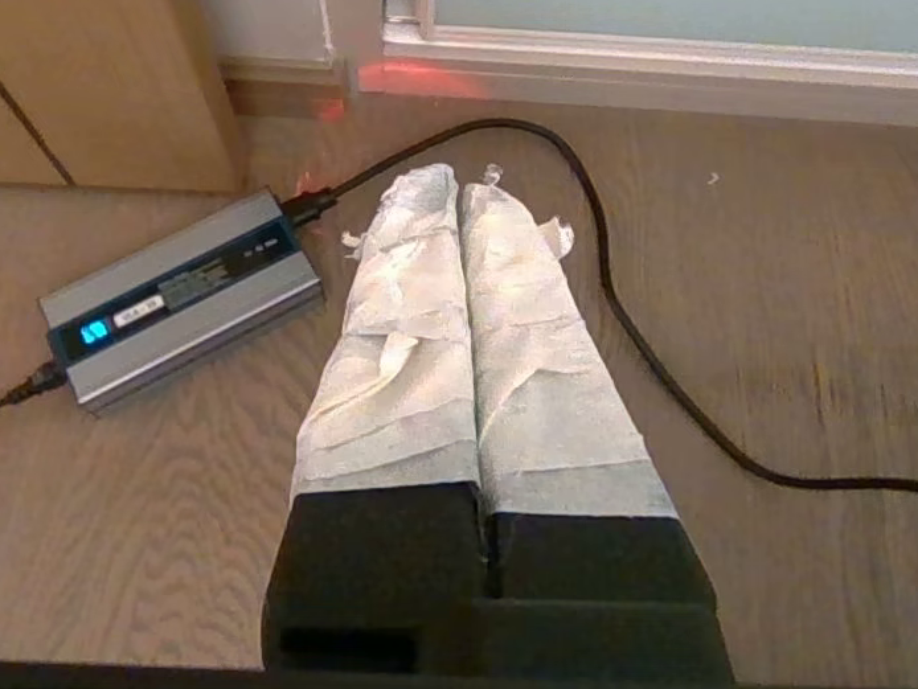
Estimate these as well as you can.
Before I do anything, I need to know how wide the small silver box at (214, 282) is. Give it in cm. 11.3
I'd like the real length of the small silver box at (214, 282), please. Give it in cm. 22.9
